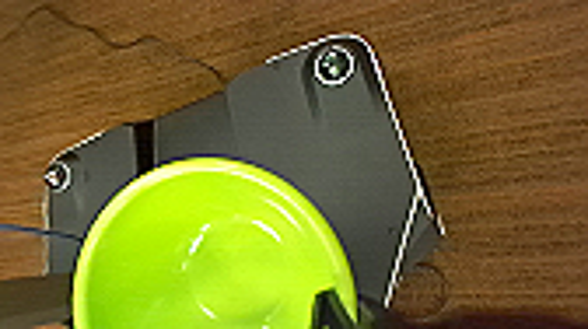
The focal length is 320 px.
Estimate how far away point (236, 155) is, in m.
0.508
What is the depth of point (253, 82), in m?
0.481
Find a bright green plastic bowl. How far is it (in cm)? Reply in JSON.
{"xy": [211, 253], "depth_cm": 17.0}
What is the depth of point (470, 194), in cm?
60.5
